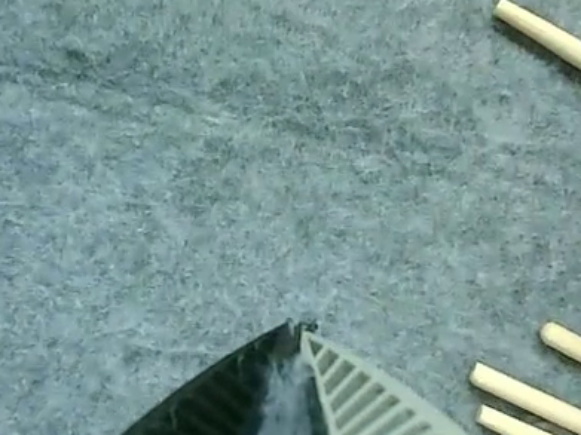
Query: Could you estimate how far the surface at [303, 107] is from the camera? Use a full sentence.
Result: Seen from the camera, the surface at [303, 107] lies at a depth of 17.0 centimeters.
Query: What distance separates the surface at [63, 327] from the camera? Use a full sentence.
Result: The surface at [63, 327] is at a depth of 17.4 centimeters.
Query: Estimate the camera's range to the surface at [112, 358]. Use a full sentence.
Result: Seen from the camera, the surface at [112, 358] lies at a depth of 17.1 centimeters.
